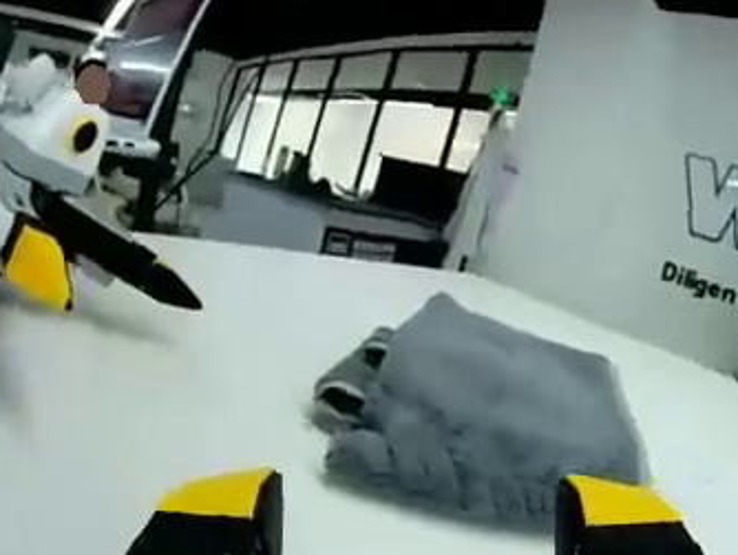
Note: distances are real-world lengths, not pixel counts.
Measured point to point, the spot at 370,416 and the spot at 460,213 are two hundred forty-four centimetres apart.
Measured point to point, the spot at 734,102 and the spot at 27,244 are two hundred eighty-eight centimetres apart.
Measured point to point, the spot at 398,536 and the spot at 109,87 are seventy-five centimetres apart.
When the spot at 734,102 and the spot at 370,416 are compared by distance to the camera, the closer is the spot at 370,416.
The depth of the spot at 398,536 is nineteen centimetres.
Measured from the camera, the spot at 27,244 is twenty-three centimetres away.
